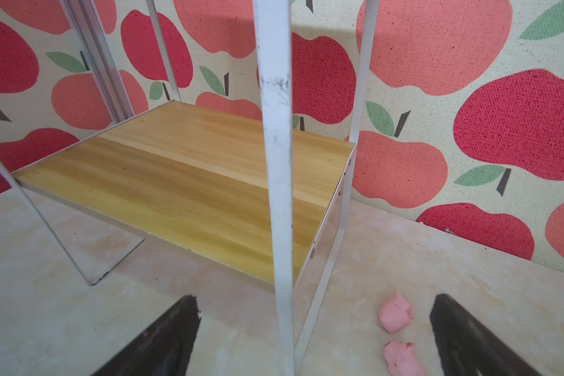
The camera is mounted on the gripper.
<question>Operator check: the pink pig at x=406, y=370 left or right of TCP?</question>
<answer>Right, as far as I can tell.</answer>
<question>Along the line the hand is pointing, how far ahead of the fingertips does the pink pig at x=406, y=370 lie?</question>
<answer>0.070 metres from the fingertips.</answer>
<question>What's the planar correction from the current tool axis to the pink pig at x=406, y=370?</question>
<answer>You'd move 0.094 metres right and 0.192 metres down.</answer>
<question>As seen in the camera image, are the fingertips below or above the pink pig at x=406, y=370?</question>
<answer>In the camera image, the fingertips are above the pink pig at x=406, y=370.</answer>
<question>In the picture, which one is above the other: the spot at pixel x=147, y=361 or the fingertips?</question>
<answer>The fingertips appear above the spot at pixel x=147, y=361 in the picture.</answer>
